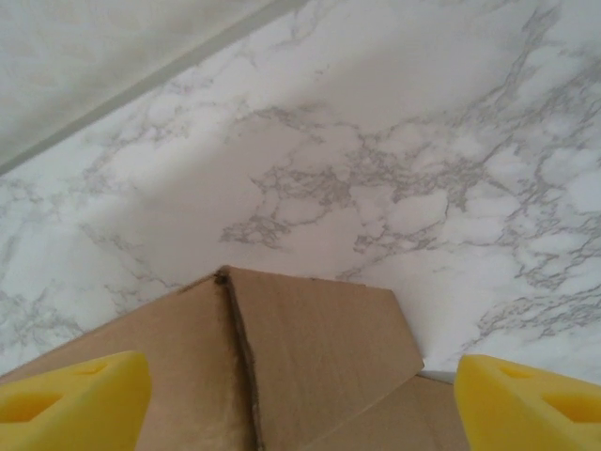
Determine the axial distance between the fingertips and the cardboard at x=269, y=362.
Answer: 0.3 inches
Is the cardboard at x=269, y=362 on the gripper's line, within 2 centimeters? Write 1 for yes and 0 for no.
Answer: 1
